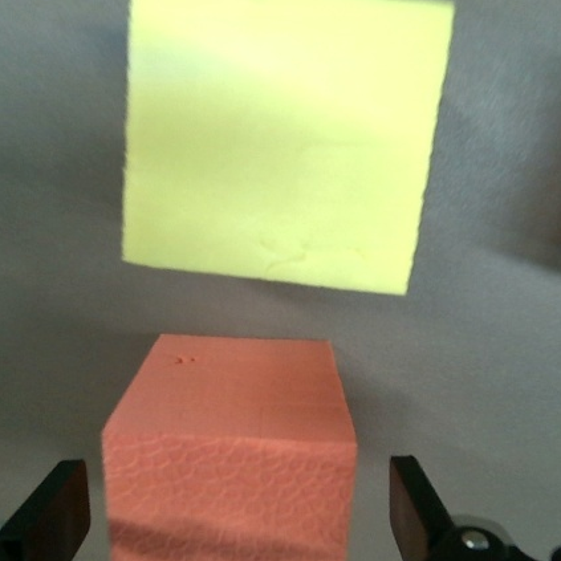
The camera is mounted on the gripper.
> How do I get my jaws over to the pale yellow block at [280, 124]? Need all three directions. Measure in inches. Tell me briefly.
Shift 0 inches to the right, 4 inches up and 2 inches back.
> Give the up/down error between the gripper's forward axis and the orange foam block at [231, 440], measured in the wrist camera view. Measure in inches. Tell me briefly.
Roughly 1 inch up.
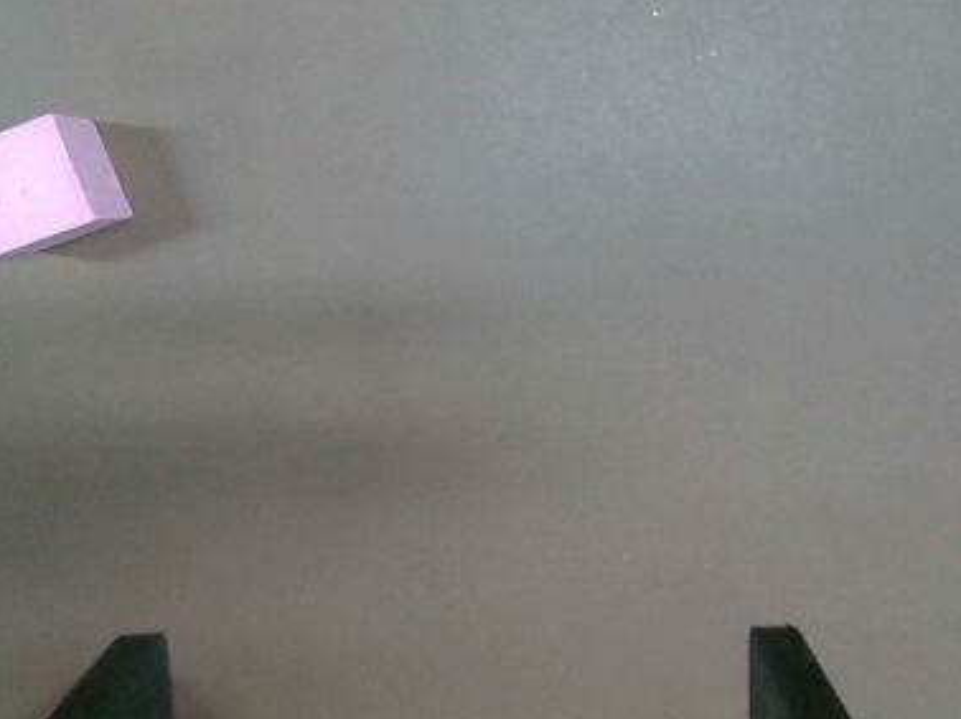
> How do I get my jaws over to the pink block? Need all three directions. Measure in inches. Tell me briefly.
Shift 9 inches to the left, 3 inches up and 14 inches forward.
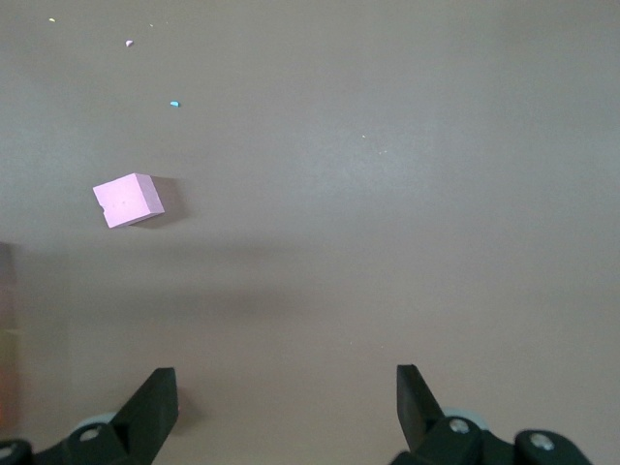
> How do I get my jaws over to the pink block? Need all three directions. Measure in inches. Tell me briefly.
Shift 9 inches to the left, 3 inches up and 14 inches forward.
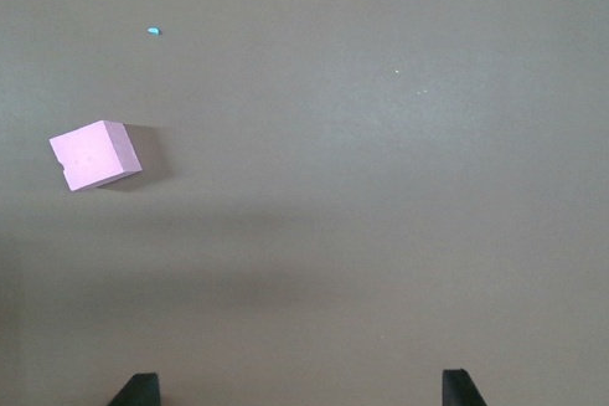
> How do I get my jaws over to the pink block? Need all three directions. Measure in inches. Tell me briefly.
Shift 9 inches to the left, 3 inches up and 14 inches forward.
